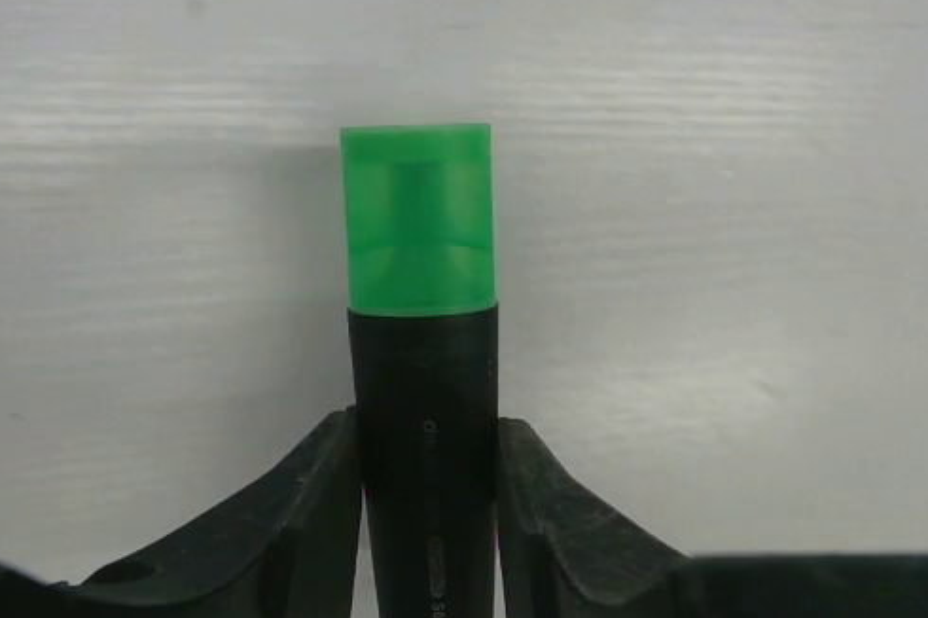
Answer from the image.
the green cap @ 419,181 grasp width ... 2.5 cm.
